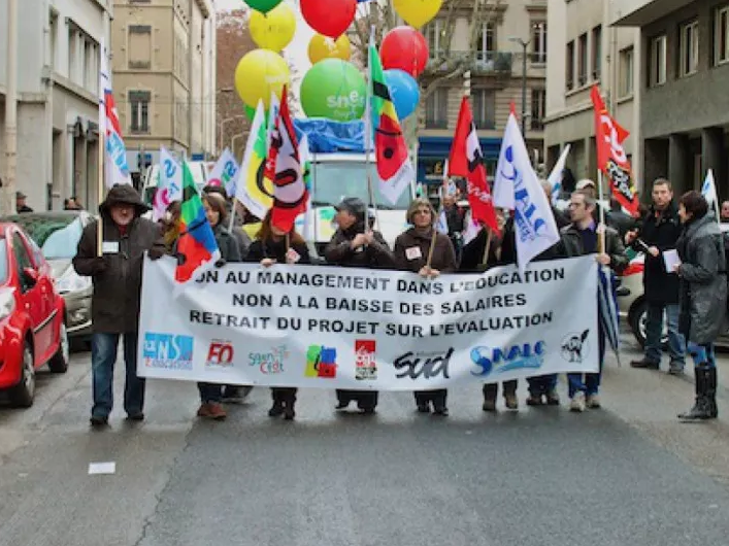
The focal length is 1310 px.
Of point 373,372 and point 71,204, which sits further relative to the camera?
point 71,204

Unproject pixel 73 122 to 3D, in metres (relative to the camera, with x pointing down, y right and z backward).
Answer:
(-5.10, -9.81, -44.57)

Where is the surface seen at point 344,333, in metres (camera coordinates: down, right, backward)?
(0.50, -0.16, -10.78)

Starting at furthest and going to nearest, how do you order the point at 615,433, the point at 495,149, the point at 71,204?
the point at 495,149 → the point at 71,204 → the point at 615,433

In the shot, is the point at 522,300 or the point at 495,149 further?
the point at 495,149

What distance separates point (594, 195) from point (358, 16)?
33.1 m

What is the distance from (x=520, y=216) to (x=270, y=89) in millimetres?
11965

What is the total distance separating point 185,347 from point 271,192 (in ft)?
5.22

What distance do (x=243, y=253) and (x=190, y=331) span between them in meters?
2.02

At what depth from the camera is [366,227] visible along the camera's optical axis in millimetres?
10820

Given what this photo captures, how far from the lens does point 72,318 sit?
50.5 feet

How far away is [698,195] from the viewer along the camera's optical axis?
34.9 feet

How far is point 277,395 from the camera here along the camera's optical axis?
428 inches

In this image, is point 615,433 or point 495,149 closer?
point 615,433

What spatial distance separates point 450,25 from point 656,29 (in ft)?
38.7

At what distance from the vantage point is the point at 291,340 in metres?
10.8

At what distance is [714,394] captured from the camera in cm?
1064

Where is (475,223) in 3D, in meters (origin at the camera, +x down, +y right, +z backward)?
(-0.43, 0.96, -11.31)

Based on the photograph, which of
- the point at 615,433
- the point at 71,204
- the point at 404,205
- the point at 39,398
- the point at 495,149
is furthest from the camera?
the point at 495,149

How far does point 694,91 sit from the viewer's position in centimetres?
3149

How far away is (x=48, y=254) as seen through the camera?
16.4 m

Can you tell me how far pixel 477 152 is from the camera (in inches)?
436

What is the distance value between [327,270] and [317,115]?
11.0 m
